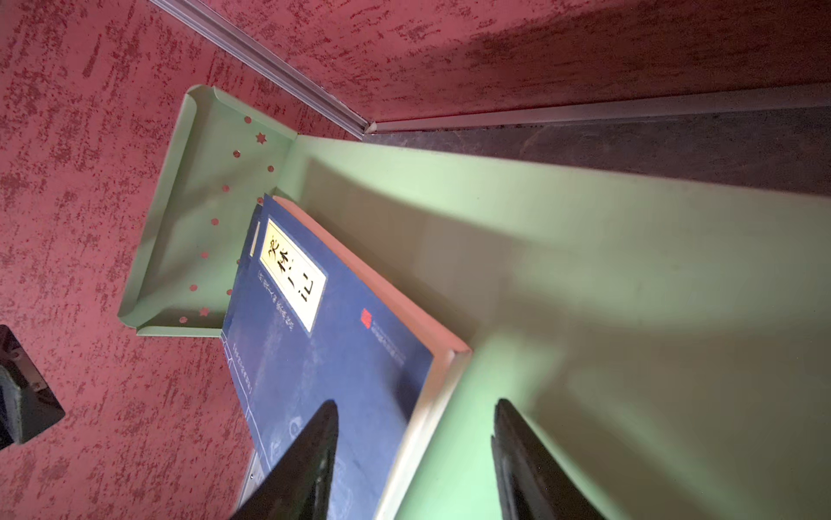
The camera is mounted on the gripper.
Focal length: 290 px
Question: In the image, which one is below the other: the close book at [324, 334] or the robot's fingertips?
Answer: The robot's fingertips.

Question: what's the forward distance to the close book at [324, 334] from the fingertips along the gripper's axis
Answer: About 1.9 inches.

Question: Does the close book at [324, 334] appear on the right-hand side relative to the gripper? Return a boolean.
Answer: False

